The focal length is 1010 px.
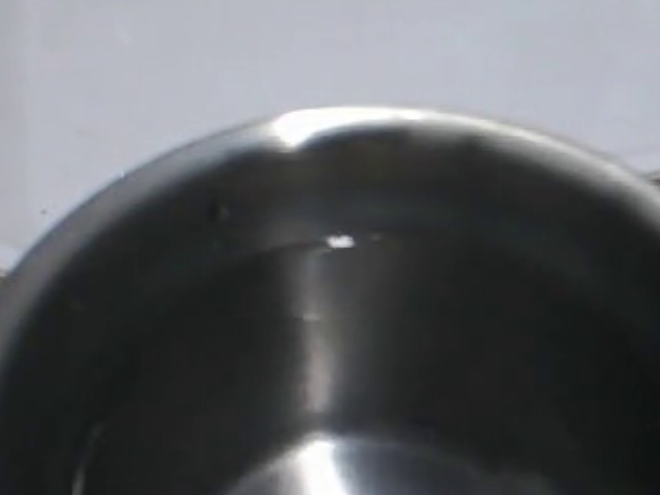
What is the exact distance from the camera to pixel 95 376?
4.09 inches

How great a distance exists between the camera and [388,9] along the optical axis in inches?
12.51

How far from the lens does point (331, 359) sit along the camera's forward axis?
0.398ft

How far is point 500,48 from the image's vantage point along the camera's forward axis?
0.30 meters

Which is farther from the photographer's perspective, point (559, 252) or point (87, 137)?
point (87, 137)

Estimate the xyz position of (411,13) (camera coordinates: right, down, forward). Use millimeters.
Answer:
(25, -73, 316)

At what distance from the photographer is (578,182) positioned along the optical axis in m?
0.10

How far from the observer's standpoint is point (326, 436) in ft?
0.41

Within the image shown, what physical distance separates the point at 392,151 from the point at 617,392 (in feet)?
0.12

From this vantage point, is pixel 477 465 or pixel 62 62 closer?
pixel 477 465

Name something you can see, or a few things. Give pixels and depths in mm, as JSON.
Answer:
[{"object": "cup", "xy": [91, 326], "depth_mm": 101}]

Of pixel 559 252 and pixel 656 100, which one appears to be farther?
pixel 656 100

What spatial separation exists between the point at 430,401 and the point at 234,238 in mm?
32

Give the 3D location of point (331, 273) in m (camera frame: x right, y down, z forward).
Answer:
(0.000, 0.003, 0.117)

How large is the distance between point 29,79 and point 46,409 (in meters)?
0.21

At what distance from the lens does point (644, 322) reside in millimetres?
103

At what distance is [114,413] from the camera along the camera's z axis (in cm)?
10.8
